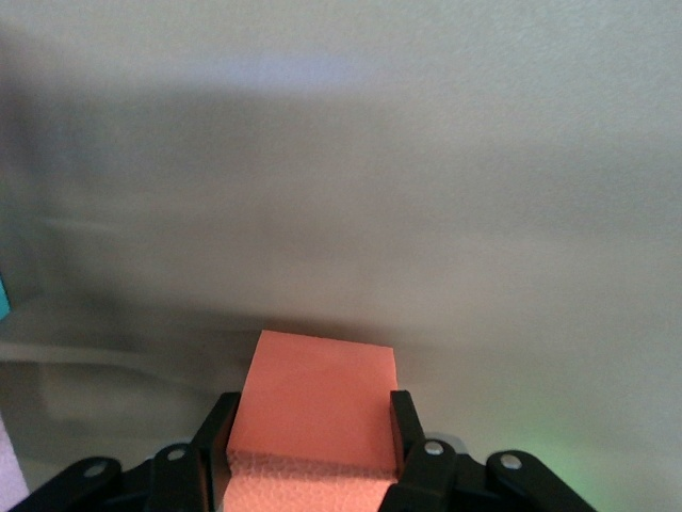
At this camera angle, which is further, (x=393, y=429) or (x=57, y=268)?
(x=57, y=268)

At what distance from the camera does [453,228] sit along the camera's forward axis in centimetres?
15.5

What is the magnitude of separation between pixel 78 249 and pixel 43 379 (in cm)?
8.1

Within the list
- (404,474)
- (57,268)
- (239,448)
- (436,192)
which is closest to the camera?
(404,474)

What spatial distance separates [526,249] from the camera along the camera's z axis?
0.516 feet

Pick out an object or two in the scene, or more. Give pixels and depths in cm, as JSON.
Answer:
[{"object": "orange block", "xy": [314, 411], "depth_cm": 14.0}]

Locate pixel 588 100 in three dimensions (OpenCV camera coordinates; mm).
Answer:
(80, -51, 133)

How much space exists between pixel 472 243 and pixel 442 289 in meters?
0.022

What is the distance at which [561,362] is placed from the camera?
181mm

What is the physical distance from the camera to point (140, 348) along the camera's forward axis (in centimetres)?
18.7

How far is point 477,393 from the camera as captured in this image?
0.191 meters

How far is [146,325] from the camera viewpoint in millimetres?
181

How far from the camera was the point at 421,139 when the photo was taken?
0.141 metres

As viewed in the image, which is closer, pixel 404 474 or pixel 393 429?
pixel 404 474

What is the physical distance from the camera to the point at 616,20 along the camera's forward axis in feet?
0.402

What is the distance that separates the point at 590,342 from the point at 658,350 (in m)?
0.029

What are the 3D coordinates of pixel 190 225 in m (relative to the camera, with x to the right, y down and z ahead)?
(-0.059, -0.012, 0.159)

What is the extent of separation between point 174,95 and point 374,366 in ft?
0.401
